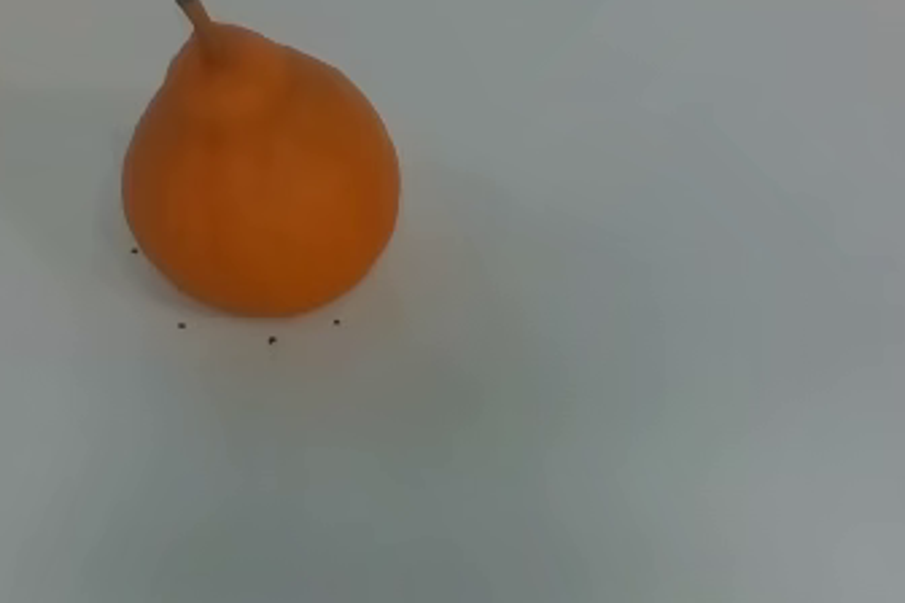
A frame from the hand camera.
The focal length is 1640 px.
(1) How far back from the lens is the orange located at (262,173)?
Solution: about 44.9 centimeters
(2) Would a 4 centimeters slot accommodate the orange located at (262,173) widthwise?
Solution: no
